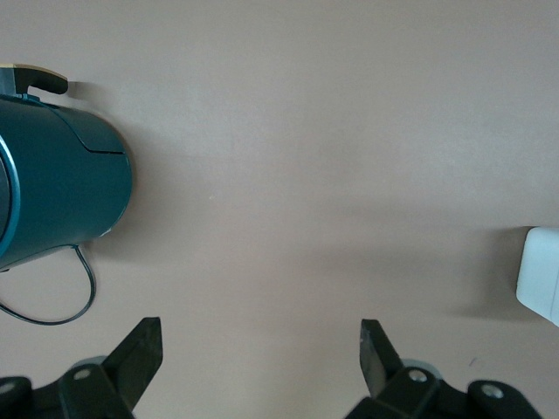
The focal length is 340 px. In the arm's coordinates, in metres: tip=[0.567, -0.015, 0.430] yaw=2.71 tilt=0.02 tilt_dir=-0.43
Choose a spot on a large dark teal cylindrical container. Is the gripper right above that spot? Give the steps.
Large dark teal cylindrical container: at (65, 165)
Going straight down, the gripper lands at: (280, 226)
Gap right in the image ≈ -0.260 m
Gap up in the image ≈ 0.103 m
Image right, in the arm's axes = (cos(yaw), sin(yaw)) = (cos(2.71), sin(2.71)) = (-0.908, 0.418)
Image up, in the arm's axes = (-sin(yaw), cos(yaw)) = (-0.418, -0.908)
Move = gap right * image right + gap up * image up = -0.260 * (-0.908, 0.418) + 0.103 * (-0.418, -0.908) = (0.193, -0.202) m
Target = tip + move = (0.567, -0.015) + (0.193, -0.202) = (0.760, -0.217) m
Distance to move = sqrt(0.193^2 + (-0.202)^2) = 0.279 m
Lined up (within 0.02 m)? 0.279 >= 0.02, so no
